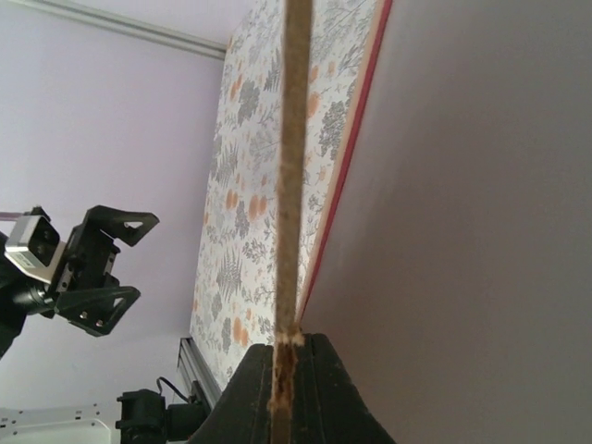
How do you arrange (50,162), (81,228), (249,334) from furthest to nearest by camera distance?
(50,162) > (249,334) > (81,228)

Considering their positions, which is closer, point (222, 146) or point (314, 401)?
point (314, 401)

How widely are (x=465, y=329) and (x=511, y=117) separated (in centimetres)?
12.8

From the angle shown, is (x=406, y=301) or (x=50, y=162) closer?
(x=406, y=301)

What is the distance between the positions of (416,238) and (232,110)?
0.61 m

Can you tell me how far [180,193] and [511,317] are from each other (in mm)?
851

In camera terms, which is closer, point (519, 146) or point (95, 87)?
point (519, 146)

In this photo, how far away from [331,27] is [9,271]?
1.494 ft

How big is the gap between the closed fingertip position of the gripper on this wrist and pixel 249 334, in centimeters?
50.5

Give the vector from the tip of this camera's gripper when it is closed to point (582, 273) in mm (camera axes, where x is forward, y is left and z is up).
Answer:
(98, -138, 11)

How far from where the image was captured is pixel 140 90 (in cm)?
90.8

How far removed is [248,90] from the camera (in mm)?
721

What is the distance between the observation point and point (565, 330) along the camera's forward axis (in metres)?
0.20

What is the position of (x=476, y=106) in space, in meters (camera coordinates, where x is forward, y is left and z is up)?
(0.258, -0.114, 0.073)

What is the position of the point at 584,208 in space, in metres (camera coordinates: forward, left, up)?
(0.195, -0.136, 0.006)

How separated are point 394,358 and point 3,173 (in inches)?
34.83

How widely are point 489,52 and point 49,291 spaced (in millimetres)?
444

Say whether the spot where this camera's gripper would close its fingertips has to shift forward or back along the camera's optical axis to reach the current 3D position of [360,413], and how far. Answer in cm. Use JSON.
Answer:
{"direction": "back", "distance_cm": 3.7}

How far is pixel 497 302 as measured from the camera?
23.0 cm

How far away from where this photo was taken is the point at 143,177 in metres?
0.92

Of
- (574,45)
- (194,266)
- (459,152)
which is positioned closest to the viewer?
(574,45)

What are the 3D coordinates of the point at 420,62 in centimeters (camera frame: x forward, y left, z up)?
(31.1, -9.5, 12.2)

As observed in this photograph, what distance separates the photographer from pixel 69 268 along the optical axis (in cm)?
42.1

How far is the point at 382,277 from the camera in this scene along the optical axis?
1.057ft

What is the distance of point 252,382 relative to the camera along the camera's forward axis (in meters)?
0.07

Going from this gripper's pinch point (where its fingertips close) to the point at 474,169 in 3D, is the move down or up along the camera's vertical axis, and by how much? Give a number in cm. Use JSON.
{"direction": "up", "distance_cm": 6.7}

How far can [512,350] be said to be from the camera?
218mm
